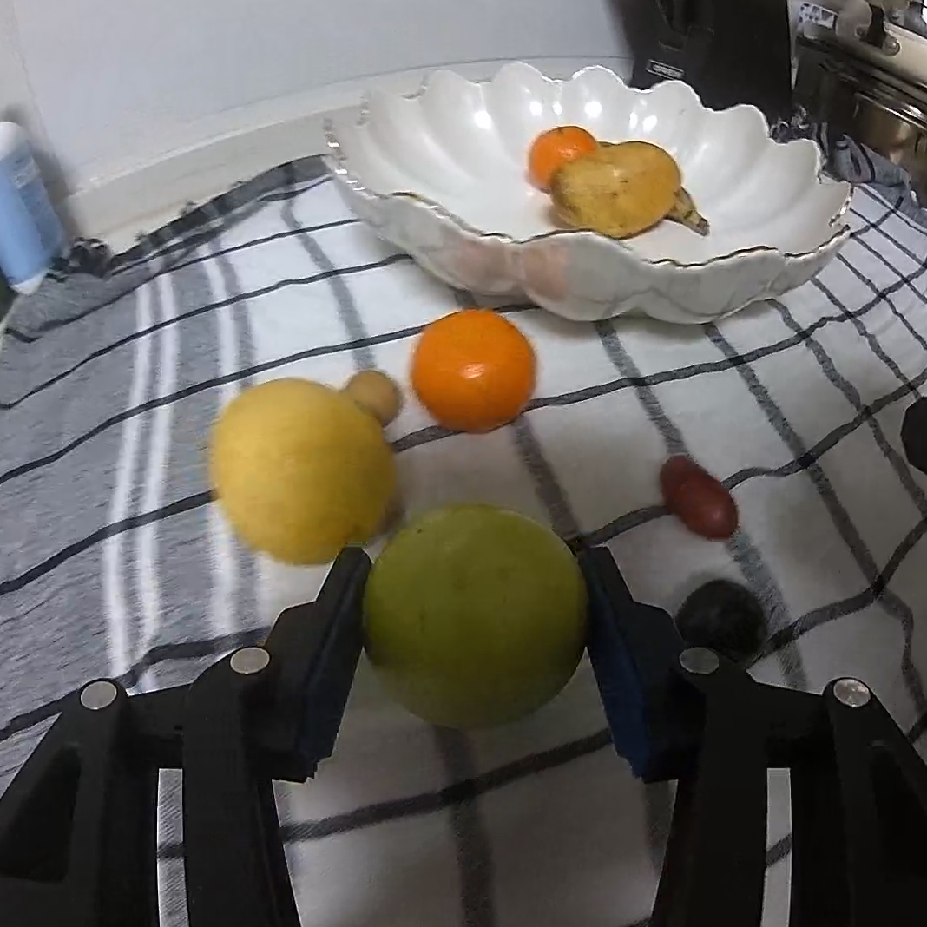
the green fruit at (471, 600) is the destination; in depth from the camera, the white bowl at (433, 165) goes closer
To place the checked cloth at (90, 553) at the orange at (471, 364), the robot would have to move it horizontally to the right in the image.
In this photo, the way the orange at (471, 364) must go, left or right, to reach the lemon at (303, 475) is left.
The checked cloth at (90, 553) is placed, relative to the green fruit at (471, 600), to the left in this shot.
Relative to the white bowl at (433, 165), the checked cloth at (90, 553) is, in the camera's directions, 0.122 metres to the left, 0.218 metres down and 0.154 metres back.
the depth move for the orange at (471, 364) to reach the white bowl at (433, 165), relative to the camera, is farther
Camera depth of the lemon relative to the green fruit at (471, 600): farther.
